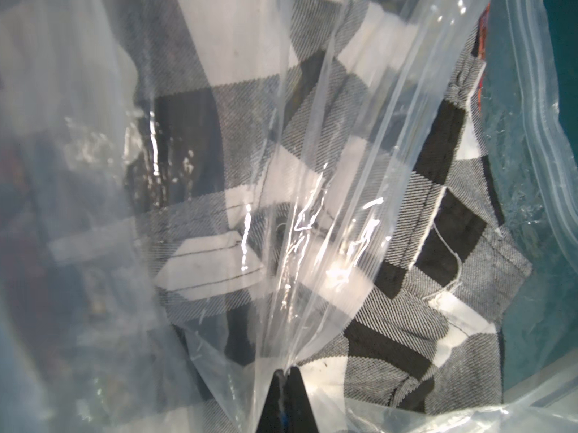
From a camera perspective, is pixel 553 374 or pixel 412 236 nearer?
pixel 412 236

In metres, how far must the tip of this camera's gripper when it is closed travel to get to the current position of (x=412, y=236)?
0.079

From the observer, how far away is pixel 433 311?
123mm

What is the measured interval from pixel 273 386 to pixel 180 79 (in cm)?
10.4

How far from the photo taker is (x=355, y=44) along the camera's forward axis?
0.317ft

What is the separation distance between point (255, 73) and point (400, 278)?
0.111 meters

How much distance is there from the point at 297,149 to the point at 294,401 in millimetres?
83

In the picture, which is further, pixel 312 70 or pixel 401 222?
pixel 401 222

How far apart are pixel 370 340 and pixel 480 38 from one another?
157 millimetres

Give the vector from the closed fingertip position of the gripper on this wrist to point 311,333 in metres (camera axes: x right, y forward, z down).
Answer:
(0.012, 0.031, 0.005)

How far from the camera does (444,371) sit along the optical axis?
0.130 m

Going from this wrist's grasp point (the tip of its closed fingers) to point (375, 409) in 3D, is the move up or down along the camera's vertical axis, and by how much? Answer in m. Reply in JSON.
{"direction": "down", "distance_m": 0.049}

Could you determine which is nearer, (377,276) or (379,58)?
(379,58)

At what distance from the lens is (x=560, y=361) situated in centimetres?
18.2

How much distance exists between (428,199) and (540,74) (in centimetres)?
11.9

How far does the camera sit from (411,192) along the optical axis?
117 mm

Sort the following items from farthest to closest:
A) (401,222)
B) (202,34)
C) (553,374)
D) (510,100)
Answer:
(553,374) > (510,100) > (401,222) > (202,34)

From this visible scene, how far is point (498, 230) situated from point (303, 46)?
0.416ft

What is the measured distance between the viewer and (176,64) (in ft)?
0.281

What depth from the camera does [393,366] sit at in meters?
0.127

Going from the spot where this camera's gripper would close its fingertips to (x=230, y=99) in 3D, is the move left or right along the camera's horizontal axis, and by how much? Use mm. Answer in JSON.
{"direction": "left", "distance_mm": 22}

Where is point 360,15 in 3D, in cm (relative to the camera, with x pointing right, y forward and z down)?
(2.8, 9.6, -7.3)

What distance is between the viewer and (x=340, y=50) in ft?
0.316

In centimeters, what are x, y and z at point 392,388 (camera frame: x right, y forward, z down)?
(5.6, 12.9, 8.7)

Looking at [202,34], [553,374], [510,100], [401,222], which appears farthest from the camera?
[553,374]

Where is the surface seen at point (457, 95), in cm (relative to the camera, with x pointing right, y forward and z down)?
(8.0, 11.6, -5.4)

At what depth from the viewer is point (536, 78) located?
0.151 meters
